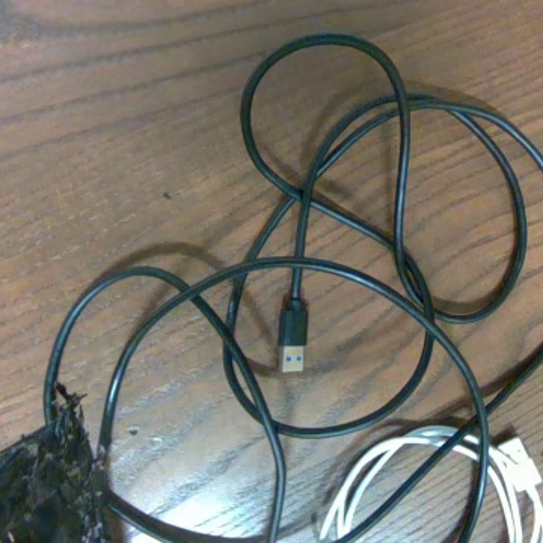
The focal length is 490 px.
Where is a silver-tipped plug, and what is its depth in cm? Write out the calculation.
Location: (294, 340)
Opposite edges: (293, 297), (293, 371)
Span in pixels = 371 - 297 = 74 px
True span ≈ 3.7 cm
Depth = focal length × true span / span in pixels = 490 × 3.7 / 74 = 24.5 cm
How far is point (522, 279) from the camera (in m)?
0.263
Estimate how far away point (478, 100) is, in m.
0.268
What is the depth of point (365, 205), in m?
0.258
